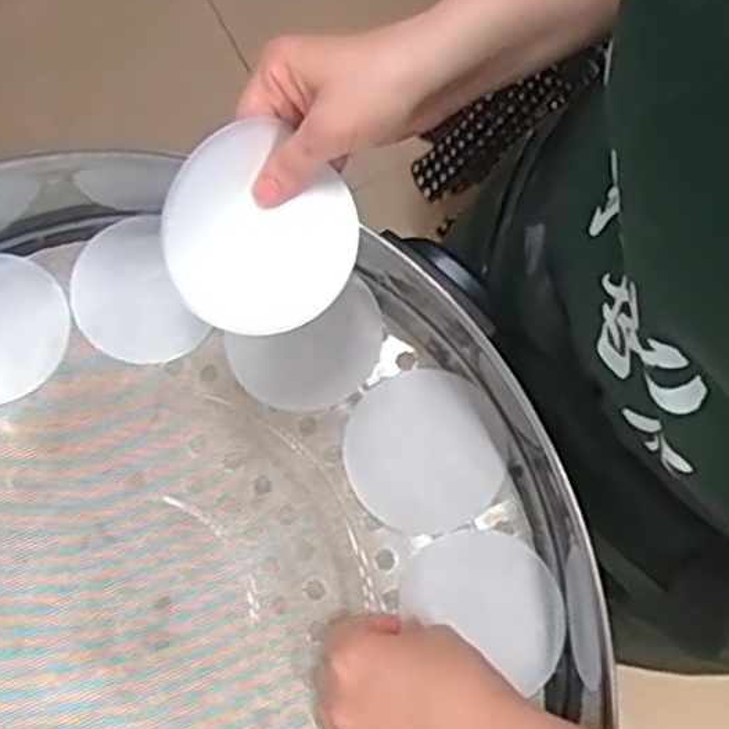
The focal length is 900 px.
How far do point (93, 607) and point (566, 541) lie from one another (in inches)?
10.98

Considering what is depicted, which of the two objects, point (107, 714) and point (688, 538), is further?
point (107, 714)

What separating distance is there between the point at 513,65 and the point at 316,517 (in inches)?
11.10

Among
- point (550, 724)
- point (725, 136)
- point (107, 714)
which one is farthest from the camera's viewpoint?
point (107, 714)

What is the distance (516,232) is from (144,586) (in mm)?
300

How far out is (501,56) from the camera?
16.36 inches

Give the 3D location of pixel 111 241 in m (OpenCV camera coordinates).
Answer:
(-0.164, -0.080, 0.572)

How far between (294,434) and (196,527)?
80mm

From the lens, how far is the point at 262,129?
422 mm

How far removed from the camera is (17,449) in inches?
21.55

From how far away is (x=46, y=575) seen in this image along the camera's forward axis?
0.538 meters

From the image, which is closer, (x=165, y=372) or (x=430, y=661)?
(x=430, y=661)

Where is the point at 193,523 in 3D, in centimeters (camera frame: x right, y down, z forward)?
(-10.3, 9.4, 54.4)

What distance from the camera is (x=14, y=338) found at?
55.5 cm

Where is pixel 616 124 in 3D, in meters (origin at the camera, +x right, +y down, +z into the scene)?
(0.084, -0.081, 0.297)

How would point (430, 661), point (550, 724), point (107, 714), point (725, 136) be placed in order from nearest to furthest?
point (725, 136)
point (550, 724)
point (430, 661)
point (107, 714)

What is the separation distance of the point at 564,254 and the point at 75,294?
31.3cm

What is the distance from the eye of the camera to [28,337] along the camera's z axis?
556mm

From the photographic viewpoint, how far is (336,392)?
556 millimetres

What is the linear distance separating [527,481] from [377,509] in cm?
9.2

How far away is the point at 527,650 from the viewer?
1.729ft

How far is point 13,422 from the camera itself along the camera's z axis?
0.549 meters
